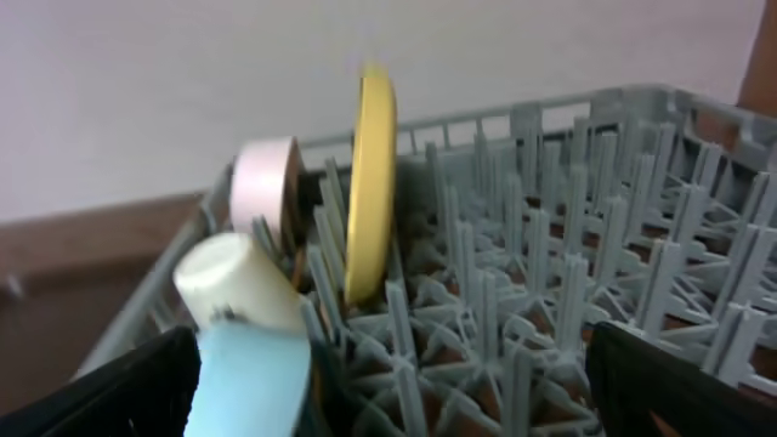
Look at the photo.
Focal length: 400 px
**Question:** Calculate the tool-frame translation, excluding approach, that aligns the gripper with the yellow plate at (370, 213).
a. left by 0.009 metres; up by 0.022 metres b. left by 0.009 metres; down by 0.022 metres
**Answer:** b

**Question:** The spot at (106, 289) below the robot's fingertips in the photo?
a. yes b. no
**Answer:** b

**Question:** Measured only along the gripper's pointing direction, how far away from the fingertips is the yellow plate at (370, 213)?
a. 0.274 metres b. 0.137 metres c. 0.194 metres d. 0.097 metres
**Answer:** b

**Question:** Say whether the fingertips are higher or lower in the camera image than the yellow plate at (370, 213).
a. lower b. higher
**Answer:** a

